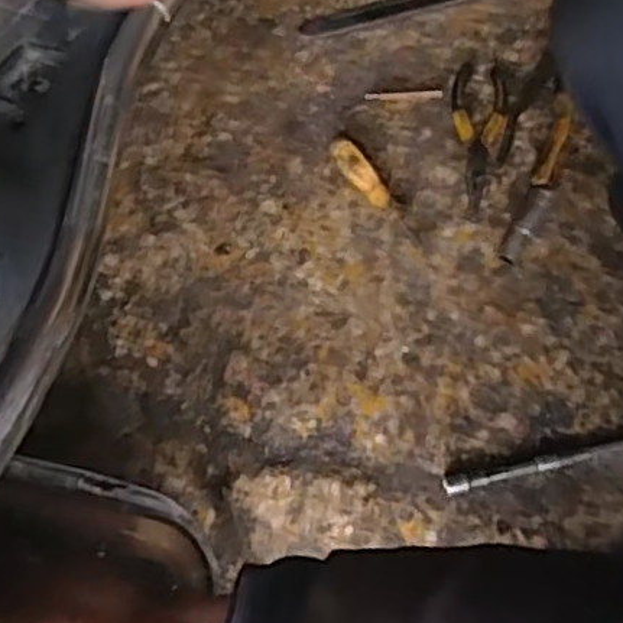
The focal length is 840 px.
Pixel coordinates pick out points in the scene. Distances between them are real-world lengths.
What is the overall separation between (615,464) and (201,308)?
36.0cm

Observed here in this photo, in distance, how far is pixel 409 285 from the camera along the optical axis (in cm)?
74.0

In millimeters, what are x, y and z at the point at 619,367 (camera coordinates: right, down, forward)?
(258, 44, 707)

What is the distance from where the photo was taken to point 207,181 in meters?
0.788

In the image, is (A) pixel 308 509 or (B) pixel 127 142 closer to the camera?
(A) pixel 308 509

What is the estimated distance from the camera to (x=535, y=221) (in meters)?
0.756

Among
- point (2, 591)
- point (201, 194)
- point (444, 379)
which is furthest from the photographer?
point (201, 194)

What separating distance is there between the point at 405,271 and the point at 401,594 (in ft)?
1.528

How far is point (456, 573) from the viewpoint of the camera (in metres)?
0.309

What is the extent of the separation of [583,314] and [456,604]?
1.578ft

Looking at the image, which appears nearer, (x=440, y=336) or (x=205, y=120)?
(x=440, y=336)

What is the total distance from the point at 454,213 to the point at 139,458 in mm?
342

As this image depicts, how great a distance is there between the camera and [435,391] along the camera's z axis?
2.325 feet

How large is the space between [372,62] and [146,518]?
0.467m

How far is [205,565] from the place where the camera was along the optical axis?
61.3 cm

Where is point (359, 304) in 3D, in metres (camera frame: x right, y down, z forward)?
(0.043, -0.009, 0.738)

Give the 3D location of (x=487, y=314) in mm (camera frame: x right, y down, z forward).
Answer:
(153, 0, 729)

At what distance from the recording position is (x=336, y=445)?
0.697m

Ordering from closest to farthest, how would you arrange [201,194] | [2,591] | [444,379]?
[2,591] < [444,379] < [201,194]

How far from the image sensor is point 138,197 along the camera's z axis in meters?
0.780

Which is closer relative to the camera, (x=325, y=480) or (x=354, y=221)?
(x=325, y=480)

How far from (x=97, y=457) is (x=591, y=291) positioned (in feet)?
1.419

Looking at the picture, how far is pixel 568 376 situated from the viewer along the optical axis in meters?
0.707
